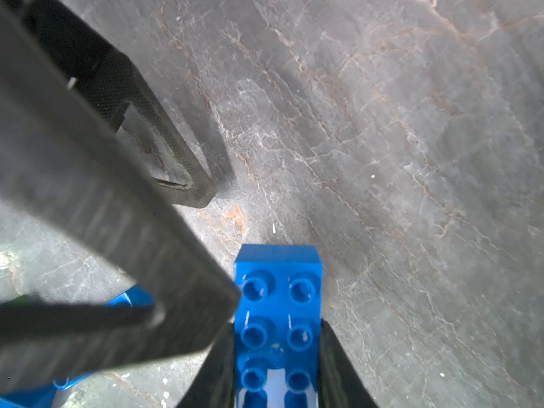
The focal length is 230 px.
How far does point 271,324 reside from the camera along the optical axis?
0.082 metres

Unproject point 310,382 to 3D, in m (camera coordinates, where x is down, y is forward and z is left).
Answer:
(0.060, 0.082, -0.014)

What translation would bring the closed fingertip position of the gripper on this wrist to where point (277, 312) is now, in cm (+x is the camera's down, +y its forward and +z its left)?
(-1.4, -1.3, 0.1)

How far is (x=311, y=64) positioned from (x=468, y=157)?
0.116m

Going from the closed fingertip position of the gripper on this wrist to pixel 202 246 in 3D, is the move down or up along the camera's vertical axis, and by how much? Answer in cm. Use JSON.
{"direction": "up", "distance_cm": 4.3}

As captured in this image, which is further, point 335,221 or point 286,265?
point 335,221

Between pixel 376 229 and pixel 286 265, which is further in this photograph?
pixel 376 229

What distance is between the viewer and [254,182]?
14.9 centimetres

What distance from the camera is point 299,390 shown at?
0.267 feet

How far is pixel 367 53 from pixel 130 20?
0.150 metres

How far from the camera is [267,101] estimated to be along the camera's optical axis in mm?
146

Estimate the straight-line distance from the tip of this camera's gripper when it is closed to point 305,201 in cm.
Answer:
7.8

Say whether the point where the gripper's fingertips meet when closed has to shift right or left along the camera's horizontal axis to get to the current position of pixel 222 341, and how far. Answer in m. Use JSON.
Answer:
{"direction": "left", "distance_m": 0.020}

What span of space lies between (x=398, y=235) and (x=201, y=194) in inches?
5.05

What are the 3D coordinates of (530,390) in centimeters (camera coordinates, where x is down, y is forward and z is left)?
(12.1, 15.6, -18.1)

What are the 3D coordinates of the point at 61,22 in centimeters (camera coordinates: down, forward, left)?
(-5.7, 7.8, 7.0)

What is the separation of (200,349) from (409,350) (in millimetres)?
166

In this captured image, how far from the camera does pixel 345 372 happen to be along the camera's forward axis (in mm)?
68

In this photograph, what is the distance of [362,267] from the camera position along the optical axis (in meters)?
0.152

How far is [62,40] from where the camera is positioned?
0.082m

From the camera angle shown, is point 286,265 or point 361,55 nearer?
point 286,265

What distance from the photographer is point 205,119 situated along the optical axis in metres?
0.147

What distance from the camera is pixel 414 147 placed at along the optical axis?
0.146 metres

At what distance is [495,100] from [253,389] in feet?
0.669

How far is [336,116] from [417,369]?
0.170m
